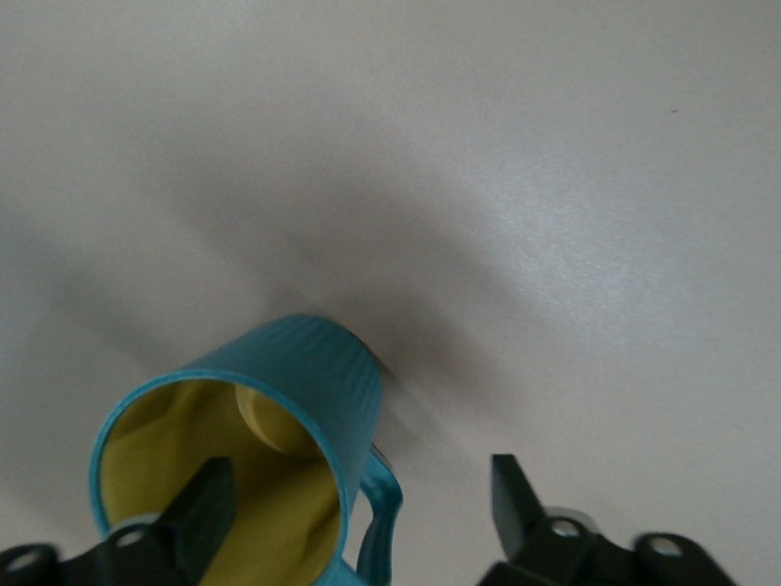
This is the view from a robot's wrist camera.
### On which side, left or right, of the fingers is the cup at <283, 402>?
Left.

